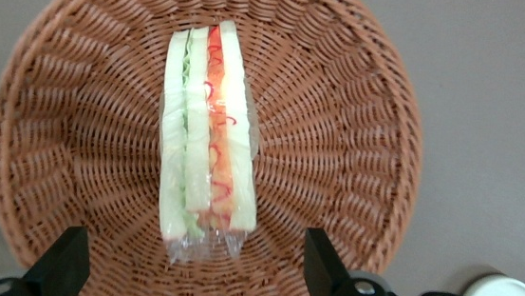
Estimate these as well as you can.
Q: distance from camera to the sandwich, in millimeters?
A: 189 mm.
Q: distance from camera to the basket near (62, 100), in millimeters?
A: 270 mm.
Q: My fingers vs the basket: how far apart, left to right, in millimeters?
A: 108 mm left.
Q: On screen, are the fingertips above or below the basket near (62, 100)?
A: Below.
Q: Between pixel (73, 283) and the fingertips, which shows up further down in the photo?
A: Pixel (73, 283).
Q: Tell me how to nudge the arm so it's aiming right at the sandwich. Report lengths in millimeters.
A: 2 mm right, then 35 mm up.
